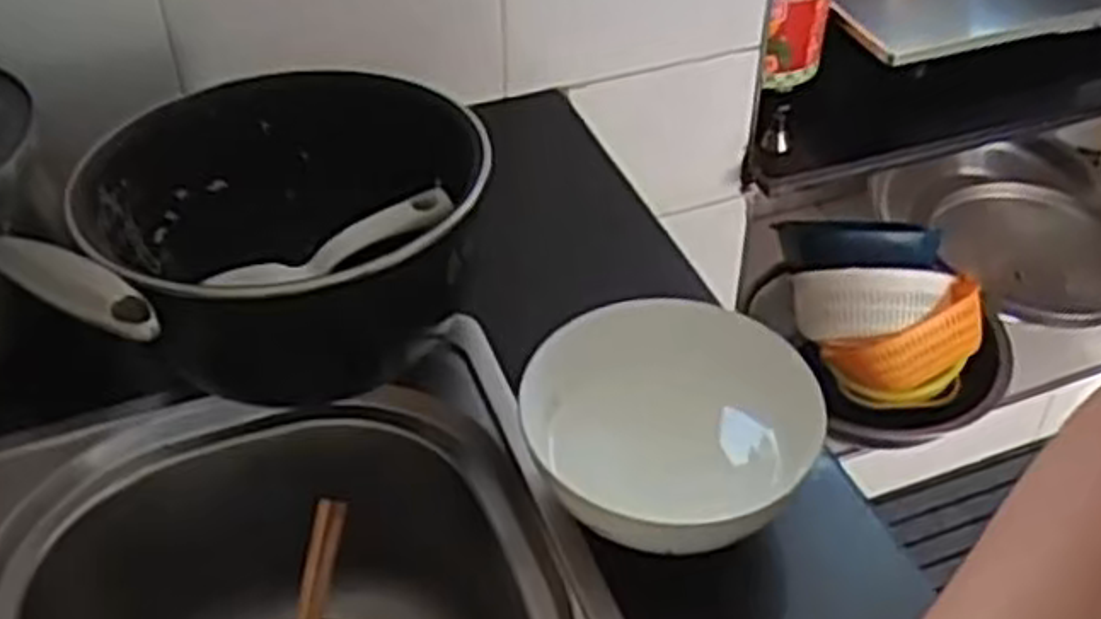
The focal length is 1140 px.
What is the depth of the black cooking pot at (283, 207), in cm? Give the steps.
Edge pixels: (65, 188), (488, 188)
Physical size ≈ 25.6 cm
Apparent size = 488 - 65 = 423 px
Depth = focal length · physical size / apparent size = 1140 · 25.6 / 423 = 69.0 cm
